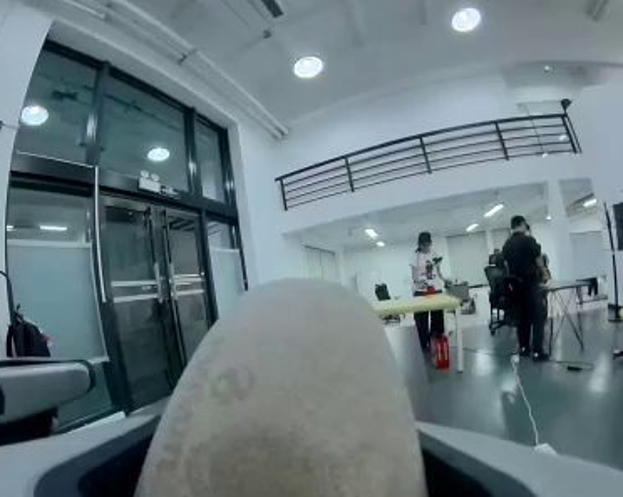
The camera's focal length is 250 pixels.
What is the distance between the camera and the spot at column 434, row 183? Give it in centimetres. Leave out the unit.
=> 451.1
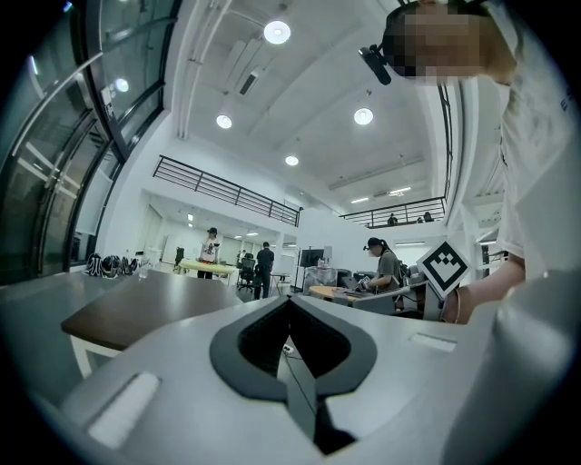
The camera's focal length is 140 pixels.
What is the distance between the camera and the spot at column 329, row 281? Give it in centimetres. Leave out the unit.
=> 288.1
